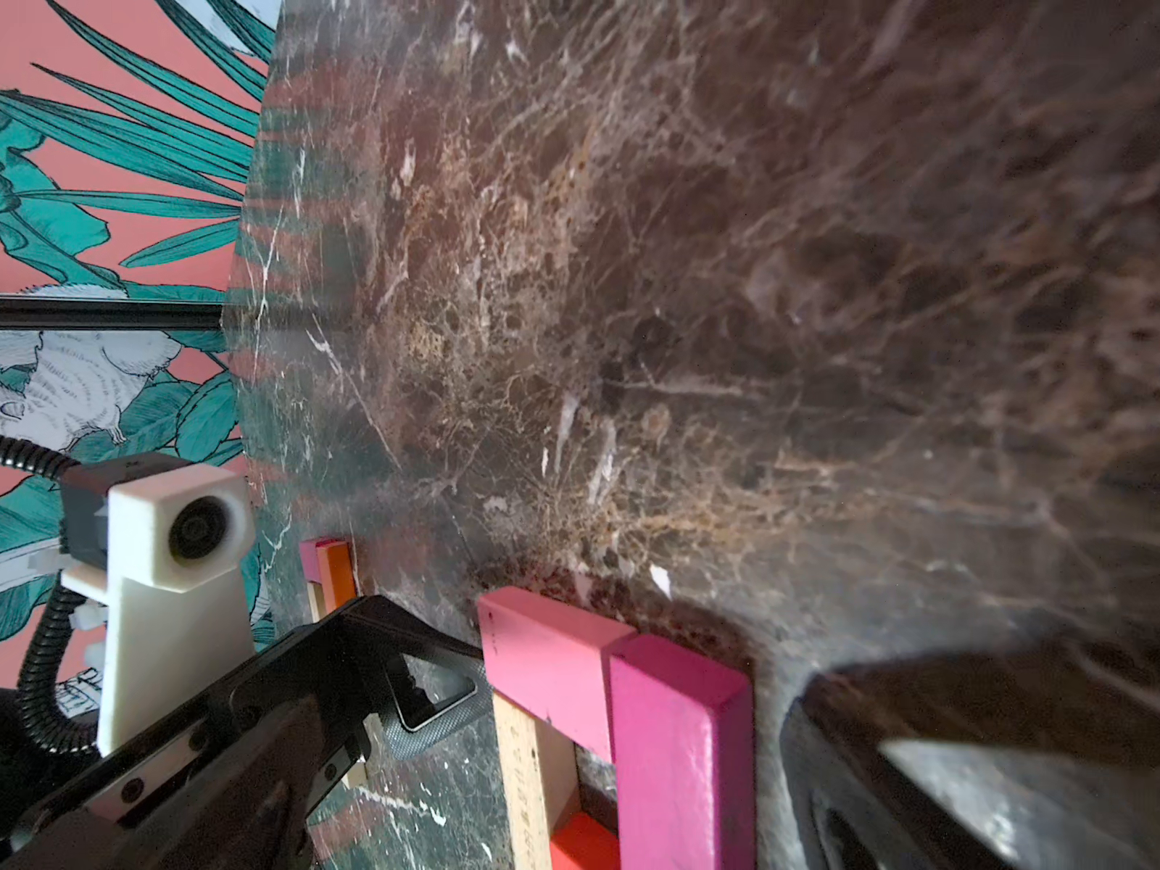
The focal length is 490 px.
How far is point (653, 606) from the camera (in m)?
0.124
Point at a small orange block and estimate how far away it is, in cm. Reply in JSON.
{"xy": [328, 566], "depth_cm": 33.2}
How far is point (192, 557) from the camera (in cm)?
15.6
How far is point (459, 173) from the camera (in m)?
0.169
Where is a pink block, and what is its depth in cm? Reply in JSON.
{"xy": [685, 729], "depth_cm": 10.1}
